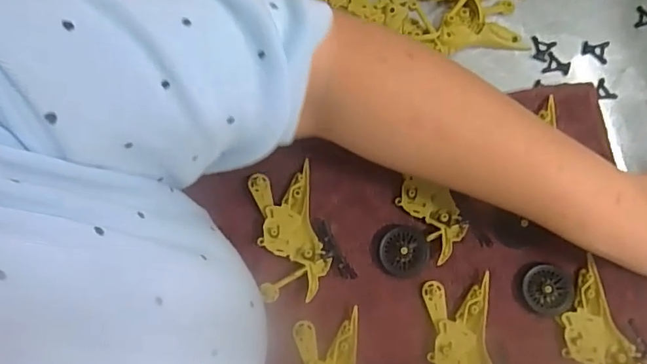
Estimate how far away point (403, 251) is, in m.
0.373
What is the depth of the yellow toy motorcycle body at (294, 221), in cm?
37.9
